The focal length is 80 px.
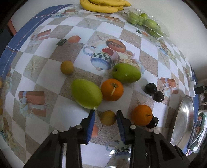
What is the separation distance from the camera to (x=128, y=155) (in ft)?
0.41

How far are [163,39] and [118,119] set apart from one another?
408 mm

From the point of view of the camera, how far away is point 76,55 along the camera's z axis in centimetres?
14.7

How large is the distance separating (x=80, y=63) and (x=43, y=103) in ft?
0.36

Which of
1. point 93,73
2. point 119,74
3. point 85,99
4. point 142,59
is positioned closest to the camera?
point 85,99

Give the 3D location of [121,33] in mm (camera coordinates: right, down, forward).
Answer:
(48, -166, 182)

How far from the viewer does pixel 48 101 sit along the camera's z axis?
0.397 feet

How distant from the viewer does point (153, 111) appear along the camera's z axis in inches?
6.16

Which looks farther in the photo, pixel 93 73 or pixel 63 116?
pixel 93 73

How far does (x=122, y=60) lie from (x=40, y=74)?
0.604ft

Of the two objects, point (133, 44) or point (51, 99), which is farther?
point (133, 44)

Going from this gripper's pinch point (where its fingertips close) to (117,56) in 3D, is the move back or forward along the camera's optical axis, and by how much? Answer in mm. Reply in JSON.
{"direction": "forward", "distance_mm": 32}

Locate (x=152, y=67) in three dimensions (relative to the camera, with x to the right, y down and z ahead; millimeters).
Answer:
(128, -62, 179)

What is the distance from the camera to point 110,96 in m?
0.12

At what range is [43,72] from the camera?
0.13 m

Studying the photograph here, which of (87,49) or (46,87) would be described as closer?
(46,87)

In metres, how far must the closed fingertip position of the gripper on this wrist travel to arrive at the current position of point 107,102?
0.02

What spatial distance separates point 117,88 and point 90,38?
0.14 metres

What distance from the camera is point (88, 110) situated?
0.435 feet

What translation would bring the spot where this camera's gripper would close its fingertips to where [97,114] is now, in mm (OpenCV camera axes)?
(-12, 6, 4)

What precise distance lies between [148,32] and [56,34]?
323mm

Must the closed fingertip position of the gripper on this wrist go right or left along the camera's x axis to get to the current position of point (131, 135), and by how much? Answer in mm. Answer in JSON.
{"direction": "right", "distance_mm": 27}

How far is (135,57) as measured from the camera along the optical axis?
173mm

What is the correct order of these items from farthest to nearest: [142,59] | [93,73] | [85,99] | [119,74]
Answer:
[142,59]
[93,73]
[119,74]
[85,99]

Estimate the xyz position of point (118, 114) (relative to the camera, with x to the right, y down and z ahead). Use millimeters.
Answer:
(19, 32, 107)

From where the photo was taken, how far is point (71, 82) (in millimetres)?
136

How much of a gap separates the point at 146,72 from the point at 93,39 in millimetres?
152
